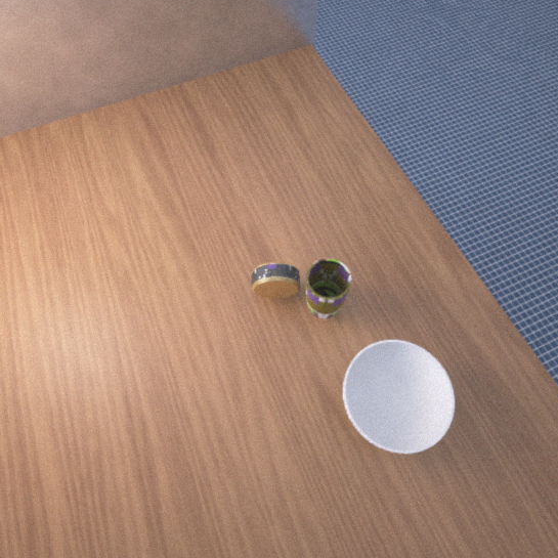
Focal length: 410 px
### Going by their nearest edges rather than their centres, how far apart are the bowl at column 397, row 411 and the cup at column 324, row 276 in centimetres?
8.0

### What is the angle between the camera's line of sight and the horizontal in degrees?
65

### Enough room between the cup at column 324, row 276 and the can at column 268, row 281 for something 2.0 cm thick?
nope

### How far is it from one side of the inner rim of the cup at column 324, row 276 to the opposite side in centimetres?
6.5

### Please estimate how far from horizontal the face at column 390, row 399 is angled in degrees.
0

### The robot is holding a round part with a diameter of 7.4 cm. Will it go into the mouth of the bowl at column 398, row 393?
yep

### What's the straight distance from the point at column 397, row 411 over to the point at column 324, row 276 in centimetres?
24.9

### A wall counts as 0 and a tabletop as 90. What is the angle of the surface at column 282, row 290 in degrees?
0

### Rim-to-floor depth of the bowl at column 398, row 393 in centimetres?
6.9

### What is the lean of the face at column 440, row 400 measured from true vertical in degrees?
23

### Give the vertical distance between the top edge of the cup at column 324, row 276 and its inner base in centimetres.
10.5

